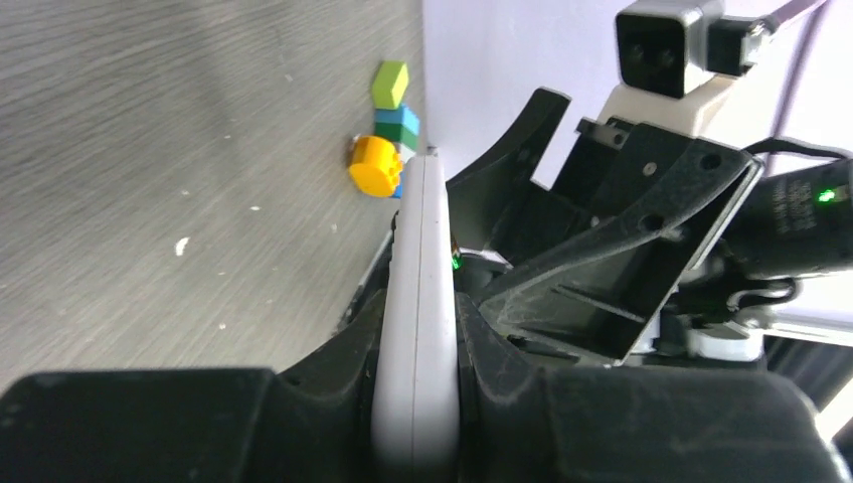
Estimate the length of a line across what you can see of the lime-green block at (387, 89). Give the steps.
True size ≈ 5.6 cm
Opposite edges: (381, 107), (399, 61)
Size in pixels = √((399 − 381)² + (107 − 61)²) = 49 px
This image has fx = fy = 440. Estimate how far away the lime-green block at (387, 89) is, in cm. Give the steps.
Depth = focal length × true size ÷ size in pixels = 440 × 5.6 ÷ 49 = 50.3 cm
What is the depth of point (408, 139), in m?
0.492
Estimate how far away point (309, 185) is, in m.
0.347
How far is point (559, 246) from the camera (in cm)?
17.6
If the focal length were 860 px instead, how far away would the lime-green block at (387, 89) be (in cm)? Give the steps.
Depth = focal length × true size ÷ size in pixels = 860 × 5.6 ÷ 49 = 98.3 cm
